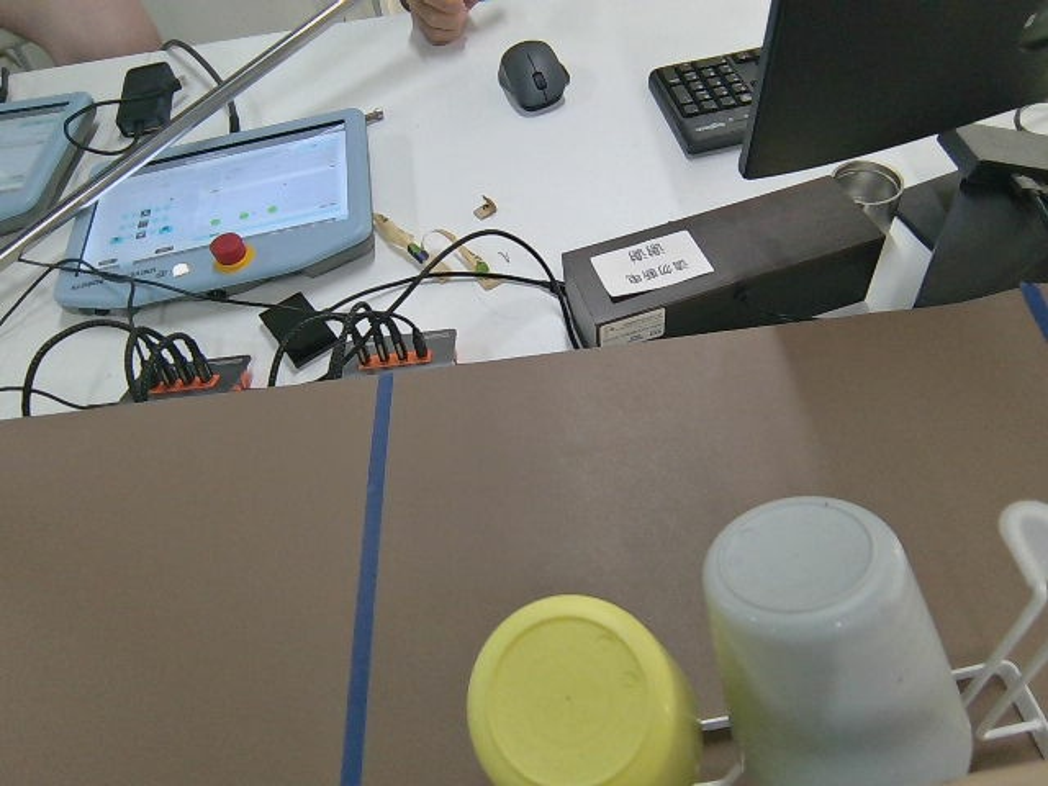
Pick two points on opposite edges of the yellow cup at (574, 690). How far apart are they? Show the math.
True size ~ 6.2 cm
Endpoints: (469, 690), (690, 690)
Size in pixels = 690 - 469 = 221 px
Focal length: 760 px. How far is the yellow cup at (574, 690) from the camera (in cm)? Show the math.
Distance from the camera = focal length * true size / size in pixels = 760 * 6.2 / 221 = 21.3 cm
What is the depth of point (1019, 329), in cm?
44.9
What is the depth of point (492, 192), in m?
0.748
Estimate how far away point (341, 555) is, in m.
0.414
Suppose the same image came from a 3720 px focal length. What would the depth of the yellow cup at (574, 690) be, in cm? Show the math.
Distance from the camera = focal length * true size / size in pixels = 3720 * 6.2 / 221 = 104.4 cm
